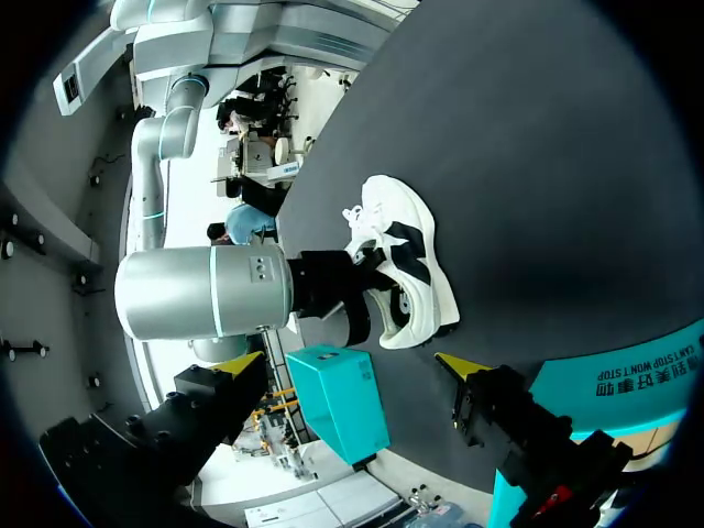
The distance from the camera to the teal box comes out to 49.3 cm.
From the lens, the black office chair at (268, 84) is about 290.8 cm away.
